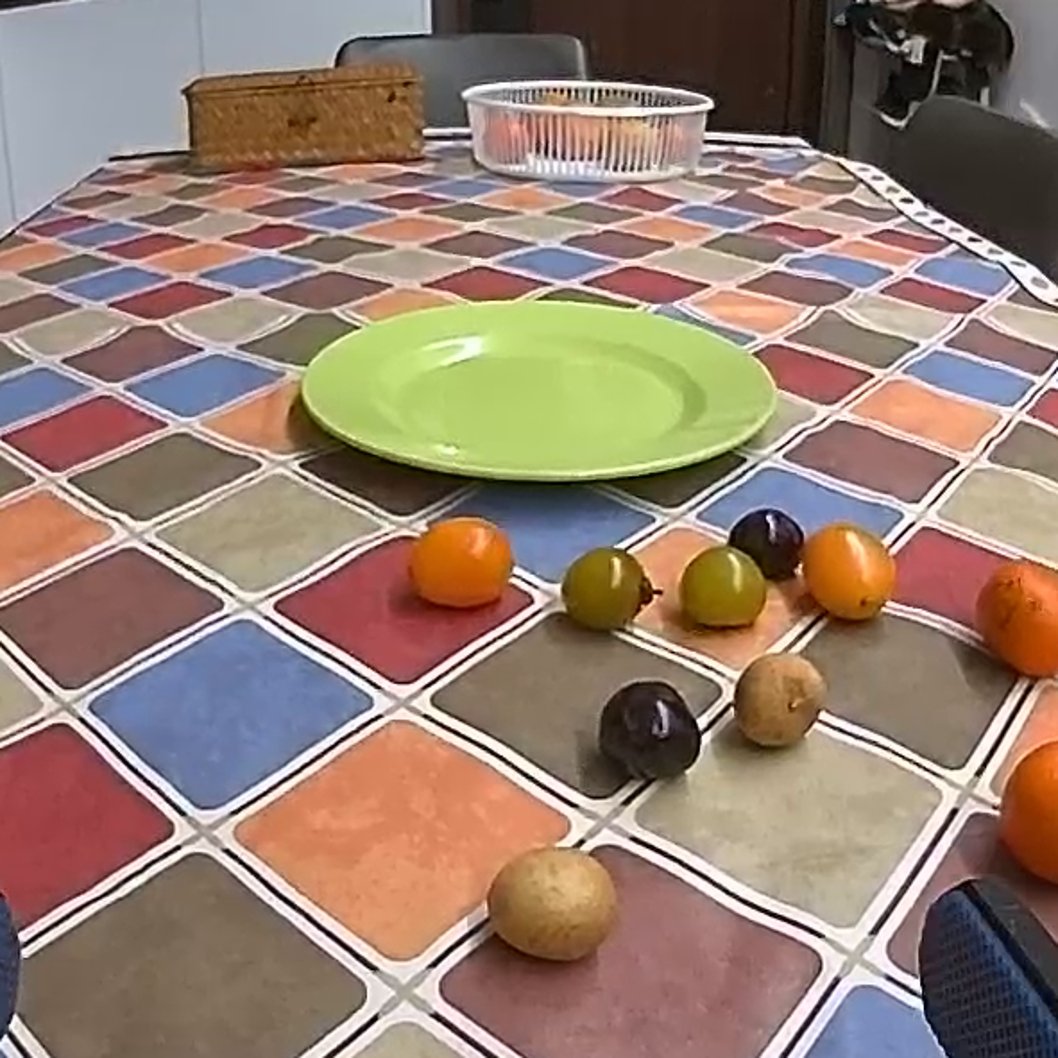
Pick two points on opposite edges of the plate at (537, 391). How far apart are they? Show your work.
Real size ≈ 22.1 cm
Edge pixels: (298, 390), (777, 390)
Size in the image = 777 - 298 = 479 px
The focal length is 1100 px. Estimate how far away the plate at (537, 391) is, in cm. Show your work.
Distance from the camera = focal length · real size / size in the image = 1100 · 22.1 / 479 = 50.8 cm
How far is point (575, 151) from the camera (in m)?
1.015
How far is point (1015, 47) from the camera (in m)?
1.951
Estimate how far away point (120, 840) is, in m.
0.277
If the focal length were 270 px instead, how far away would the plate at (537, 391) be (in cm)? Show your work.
Distance from the camera = focal length · real size / size in the image = 270 · 22.1 / 479 = 12.5 cm
